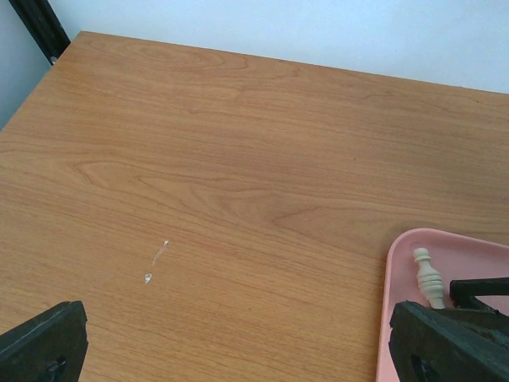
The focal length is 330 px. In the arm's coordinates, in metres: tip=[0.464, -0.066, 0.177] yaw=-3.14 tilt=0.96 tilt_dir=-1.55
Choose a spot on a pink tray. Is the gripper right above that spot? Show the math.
Pink tray: pixel (463, 257)
Going straight down, the gripper lands at: (244, 366)
Offset right in the picture ≈ 0.176 m
Offset up in the picture ≈ 0.078 m
Picture right, in the arm's axes = (cos(yaw), sin(yaw)) = (cos(-3.14), sin(-3.14)) = (-1.000, -0.002)
Picture up, in the arm's axes = (-sin(yaw), cos(yaw)) = (0.002, -1.000)
Move = offset right * picture right + offset up * picture up = 0.176 * (-1.000, -0.002) + 0.078 * (0.002, -1.000) = (-0.176, -0.078) m
Goal = tip + move = (0.464, -0.066) + (-0.176, -0.078) = (0.288, -0.144) m
Length of the move = sqrt((-0.176)^2 + (-0.078)^2) = 0.193 m
Lined up (within 0.02 m)? 0.193 >= 0.02, so no
